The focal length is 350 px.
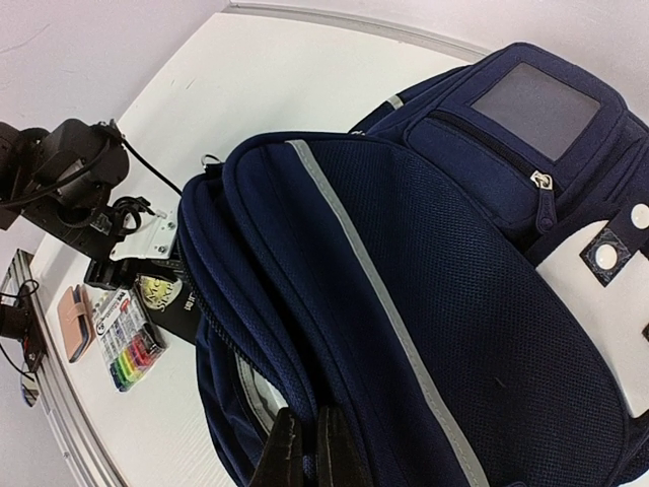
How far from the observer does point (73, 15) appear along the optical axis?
440 mm

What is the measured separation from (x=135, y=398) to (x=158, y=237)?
0.762ft

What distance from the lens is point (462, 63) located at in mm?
370

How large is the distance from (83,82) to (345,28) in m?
0.51

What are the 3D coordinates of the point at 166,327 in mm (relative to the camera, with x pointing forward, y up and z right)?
(390, -101, -183)

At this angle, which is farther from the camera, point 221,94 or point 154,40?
point 154,40

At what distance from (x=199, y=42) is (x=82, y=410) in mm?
708

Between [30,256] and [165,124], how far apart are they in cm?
46.1

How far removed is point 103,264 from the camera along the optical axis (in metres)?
0.32

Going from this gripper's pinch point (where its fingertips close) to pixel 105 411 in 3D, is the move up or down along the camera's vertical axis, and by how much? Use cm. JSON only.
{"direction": "down", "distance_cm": 18.2}

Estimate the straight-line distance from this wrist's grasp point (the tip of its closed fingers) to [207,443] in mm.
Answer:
309

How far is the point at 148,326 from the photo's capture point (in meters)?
0.39

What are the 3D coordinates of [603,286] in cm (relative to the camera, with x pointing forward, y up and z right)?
(23.9, -3.8, 25.7)

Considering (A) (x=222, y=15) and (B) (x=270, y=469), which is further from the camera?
(A) (x=222, y=15)

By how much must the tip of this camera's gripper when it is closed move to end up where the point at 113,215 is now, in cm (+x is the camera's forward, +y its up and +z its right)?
(20.8, 7.9, -20.2)

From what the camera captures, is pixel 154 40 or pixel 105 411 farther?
pixel 154 40

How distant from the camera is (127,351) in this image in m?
0.39

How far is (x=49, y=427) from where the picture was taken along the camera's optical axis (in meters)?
0.41

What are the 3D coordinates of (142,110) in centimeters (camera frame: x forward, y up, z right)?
(59.3, 26.3, -34.2)

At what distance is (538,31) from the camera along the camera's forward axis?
11.88 inches

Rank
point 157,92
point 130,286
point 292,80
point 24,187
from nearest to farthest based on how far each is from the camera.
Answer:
1. point 24,187
2. point 130,286
3. point 292,80
4. point 157,92

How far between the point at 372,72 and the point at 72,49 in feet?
1.84

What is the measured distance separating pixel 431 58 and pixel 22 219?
82.3 centimetres

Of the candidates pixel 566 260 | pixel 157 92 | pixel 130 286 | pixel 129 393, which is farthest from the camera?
pixel 157 92

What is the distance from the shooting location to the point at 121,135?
0.838 ft

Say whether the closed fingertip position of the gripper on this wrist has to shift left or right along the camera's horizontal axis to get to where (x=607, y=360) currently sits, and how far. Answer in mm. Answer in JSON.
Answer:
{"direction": "right", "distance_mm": 249}

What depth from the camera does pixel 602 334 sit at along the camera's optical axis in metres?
0.23
